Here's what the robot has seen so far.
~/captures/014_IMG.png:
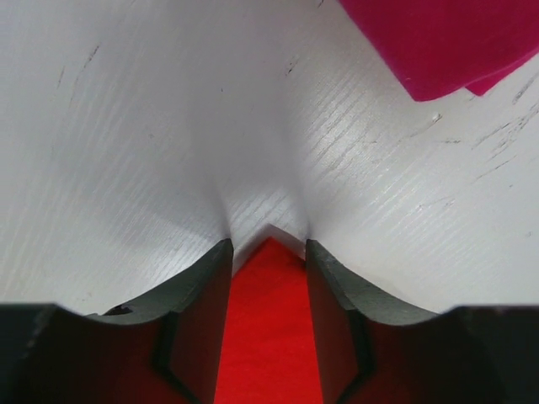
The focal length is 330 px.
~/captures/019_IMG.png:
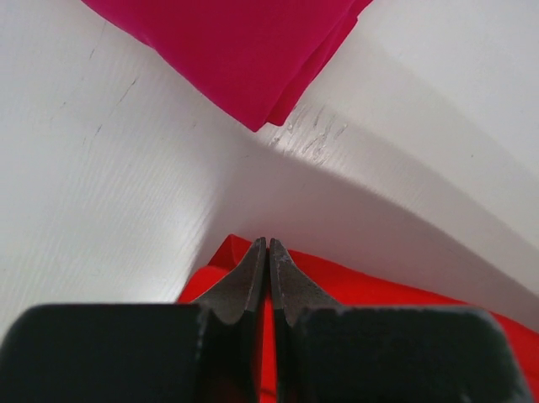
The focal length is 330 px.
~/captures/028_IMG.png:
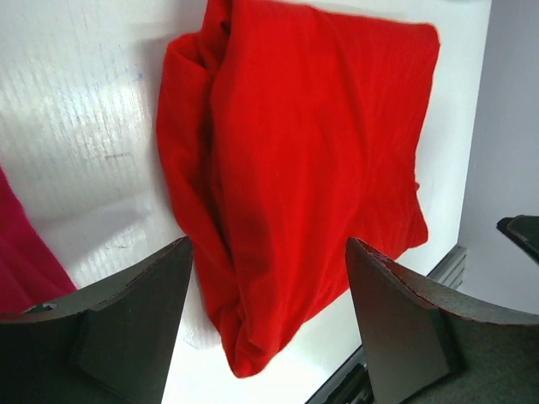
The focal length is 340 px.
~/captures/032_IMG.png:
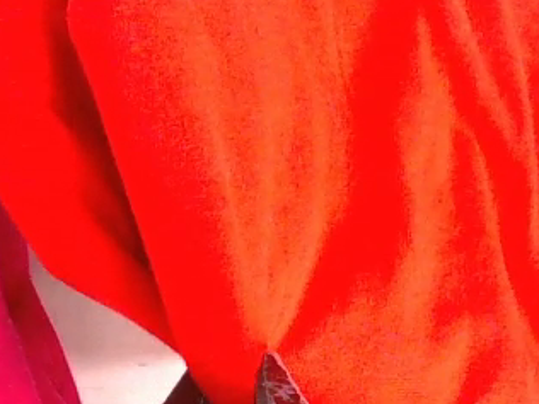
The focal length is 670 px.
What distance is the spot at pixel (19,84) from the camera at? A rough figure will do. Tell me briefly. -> Maybe 143 mm.
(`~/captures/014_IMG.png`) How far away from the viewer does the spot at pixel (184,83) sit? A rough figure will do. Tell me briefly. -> The camera is 110 mm from the spot at pixel (184,83).
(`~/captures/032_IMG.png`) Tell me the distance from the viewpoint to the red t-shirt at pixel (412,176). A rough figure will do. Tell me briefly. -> Somewhere near 195 mm.
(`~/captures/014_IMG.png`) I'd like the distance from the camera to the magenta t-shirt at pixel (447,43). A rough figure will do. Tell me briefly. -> Close to 80 mm.
